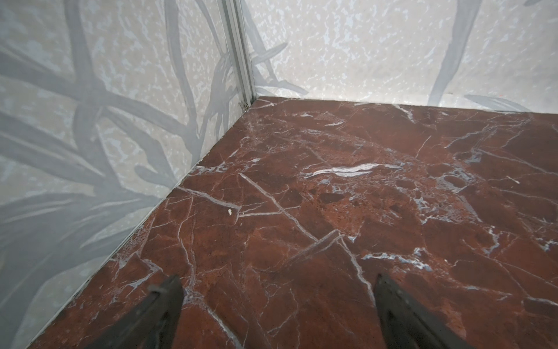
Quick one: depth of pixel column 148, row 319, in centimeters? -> 7.1 cm.
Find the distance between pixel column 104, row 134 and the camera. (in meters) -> 0.242 m.
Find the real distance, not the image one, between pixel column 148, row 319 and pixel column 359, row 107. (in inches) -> 15.4 in.
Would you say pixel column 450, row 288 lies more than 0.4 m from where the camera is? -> No.
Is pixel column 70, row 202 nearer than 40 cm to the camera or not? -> Yes.
